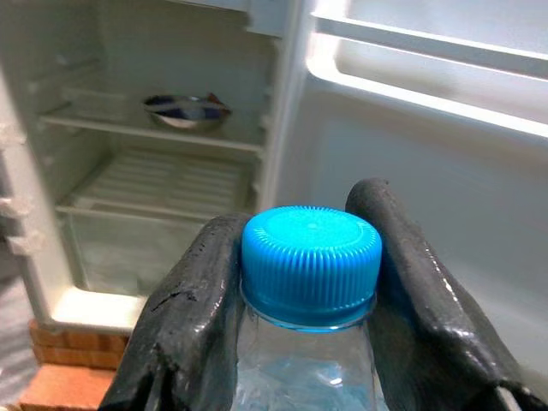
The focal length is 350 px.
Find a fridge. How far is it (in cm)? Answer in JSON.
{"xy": [417, 94], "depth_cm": 27.8}
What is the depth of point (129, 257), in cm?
72.5
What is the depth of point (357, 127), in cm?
32.4
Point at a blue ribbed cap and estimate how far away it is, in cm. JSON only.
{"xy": [311, 259], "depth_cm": 6.5}
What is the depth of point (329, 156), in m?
0.355
